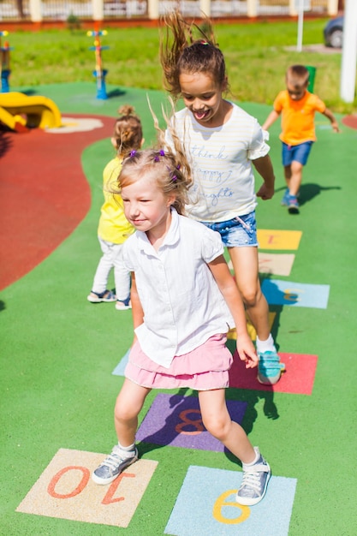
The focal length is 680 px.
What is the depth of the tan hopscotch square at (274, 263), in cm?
630.5
